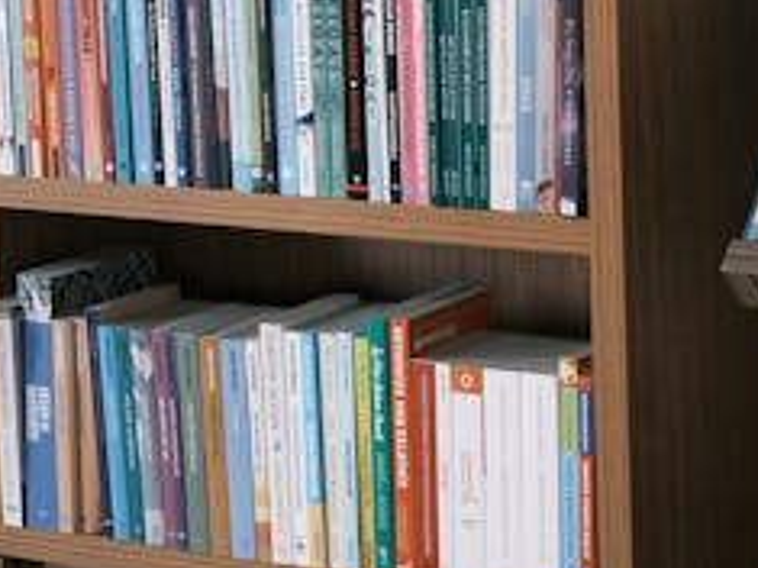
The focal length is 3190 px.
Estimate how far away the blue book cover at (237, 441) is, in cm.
360.0
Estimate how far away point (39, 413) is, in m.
3.750
